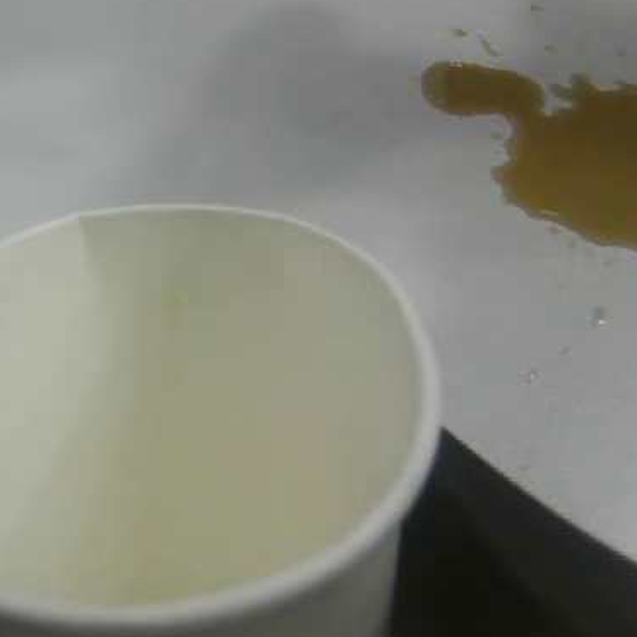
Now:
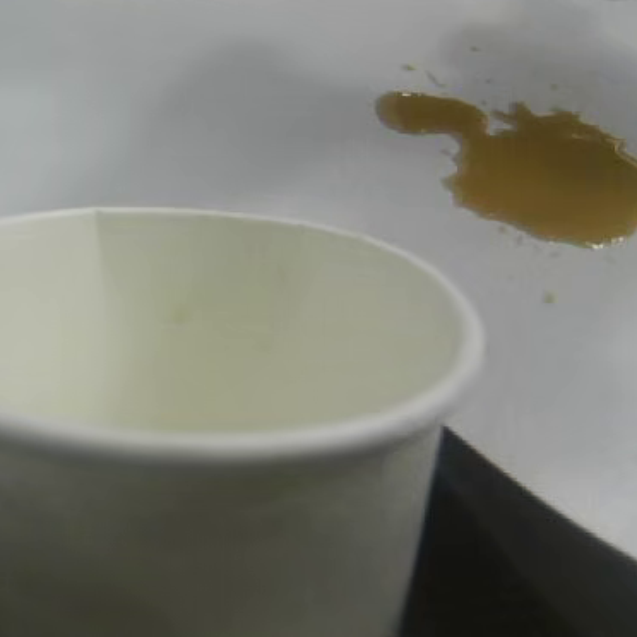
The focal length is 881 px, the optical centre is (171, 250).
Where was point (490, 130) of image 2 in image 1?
[547, 110]
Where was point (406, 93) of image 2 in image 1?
[456, 64]
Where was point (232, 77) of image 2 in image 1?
[268, 49]
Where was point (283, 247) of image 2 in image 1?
[301, 346]
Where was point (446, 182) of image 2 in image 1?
[495, 174]
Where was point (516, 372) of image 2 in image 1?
[560, 401]
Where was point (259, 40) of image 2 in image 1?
[299, 2]
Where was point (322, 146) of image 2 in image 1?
[363, 131]
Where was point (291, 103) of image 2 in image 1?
[331, 79]
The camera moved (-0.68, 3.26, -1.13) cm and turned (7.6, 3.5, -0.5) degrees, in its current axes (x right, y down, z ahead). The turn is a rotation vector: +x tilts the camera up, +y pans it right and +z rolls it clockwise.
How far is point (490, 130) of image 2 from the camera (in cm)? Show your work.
In image 1: (547, 110)
Lens distortion: small
Without the rotation = (547, 110) rotated by (-7.6, -3.5, 0.5) degrees = (482, 233)
Shift in y = 233 − 130 = 103 px
Pixels from centre = 233 − 250 = -17 px
Depth = (focal length × move down − pixels from centre × move ahead) / shift = (881 × 3.26 − (-17) × (-1.13)) / 103 = (2872.06 − 19.21) / 103 = 2852.85 / 103 = 27.7 cm
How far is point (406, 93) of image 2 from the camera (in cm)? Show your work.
In image 1: (456, 64)
Lens distortion: small
Without the rotation = (456, 64) rotated by (-7.6, -3.5, 0.5) degrees = (394, 188)
Shift in y = 188 − 93 = 95 px
Pixels from centre = 188 − 250 = -62 px
Depth = (focal length × move down − pixels from centre × move ahead) / shift = (881 × 3.26 − (-62) × (-1.13)) / 95 = (2872.06 − 70.06) / 95 = 2802 / 95 = 29.5 cm
